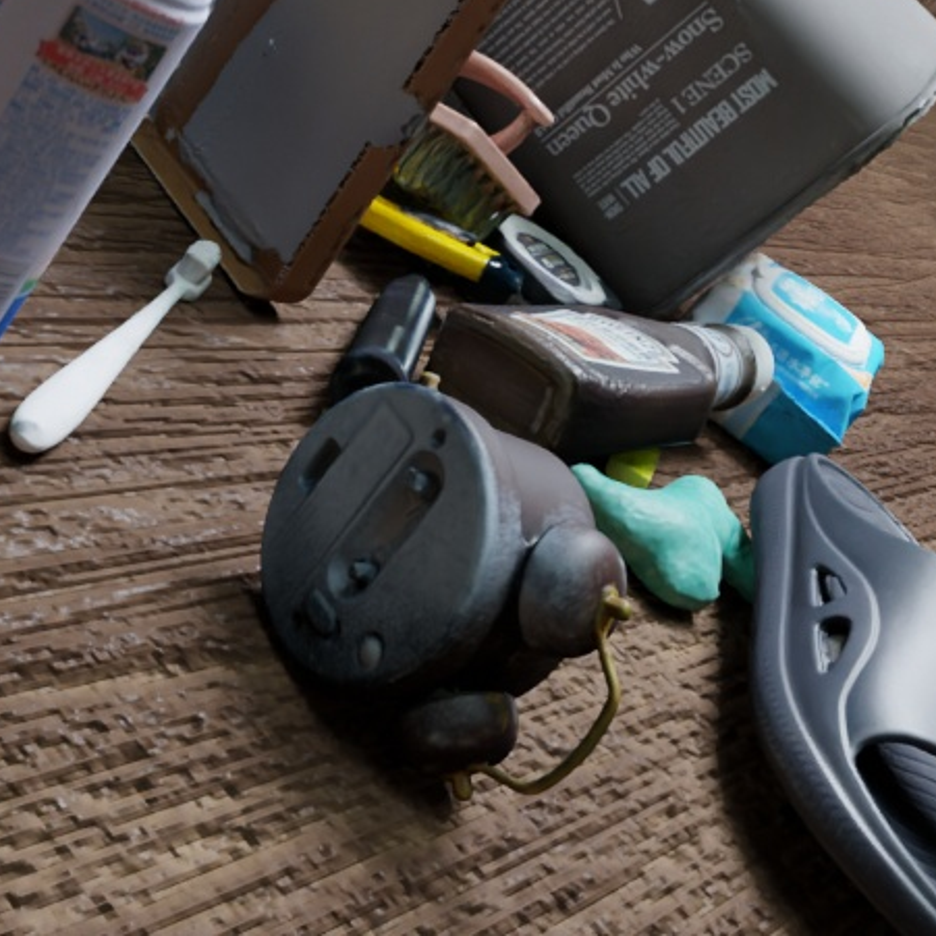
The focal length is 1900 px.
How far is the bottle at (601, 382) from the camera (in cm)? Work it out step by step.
Edge pixels: (429, 362), (771, 384)
True size ≈ 13.8 cm
Apparent size = √((771 − 429)² + (384 − 362)²) = 343 px
Depth = focal length × true size ÷ apparent size = 1900 × 13.8 ÷ 343 = 76.4 cm
